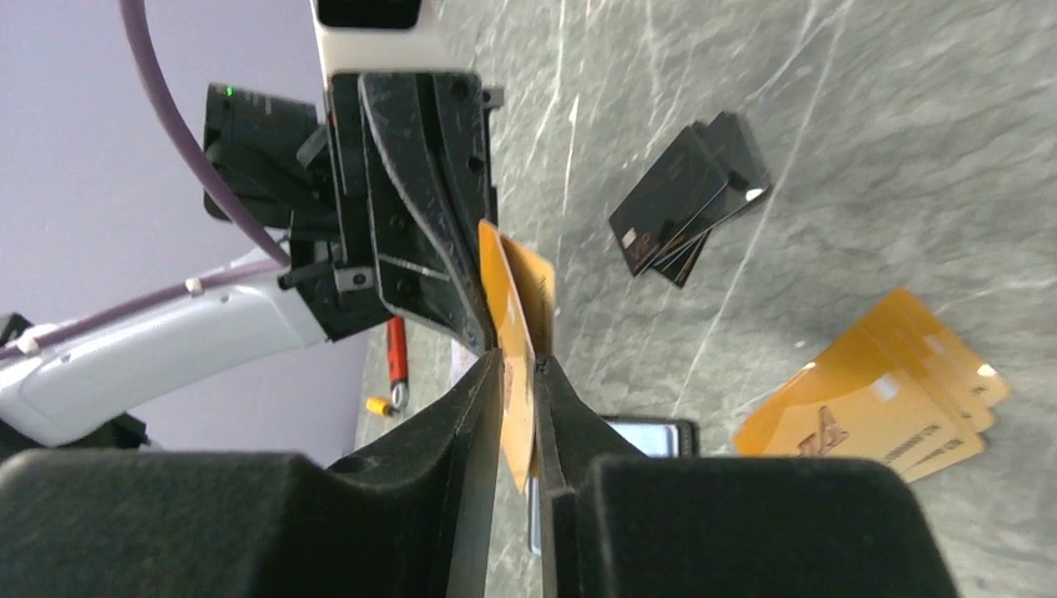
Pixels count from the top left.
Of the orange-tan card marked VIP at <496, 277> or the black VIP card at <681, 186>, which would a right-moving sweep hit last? the black VIP card
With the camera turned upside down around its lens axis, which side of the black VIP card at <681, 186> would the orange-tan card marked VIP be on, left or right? right
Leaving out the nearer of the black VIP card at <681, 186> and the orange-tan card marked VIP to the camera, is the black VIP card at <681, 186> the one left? yes
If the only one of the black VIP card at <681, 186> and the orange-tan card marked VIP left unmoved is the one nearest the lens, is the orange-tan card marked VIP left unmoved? yes
